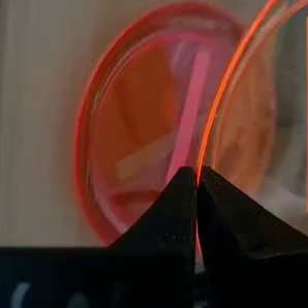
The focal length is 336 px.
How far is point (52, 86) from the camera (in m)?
0.162
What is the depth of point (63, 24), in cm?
16.2
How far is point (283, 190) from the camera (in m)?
0.152
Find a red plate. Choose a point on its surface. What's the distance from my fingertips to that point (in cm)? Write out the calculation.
Where the fingertips would meet: pixel (198, 183), depth ≈ 11.0 cm
Red plate: pixel (135, 122), depth ≈ 19.4 cm
Ahead = object depth − fingertip depth = 19.4 − 11.0 = 8.4 cm
Right of the fingertips ≈ -2.8 cm
Down from the fingertips ≈ -2.1 cm
Distance = √(ahead² + right² + down²) = √(8.4² + (-2.8)² + (-2.1)²) = 9.1 cm
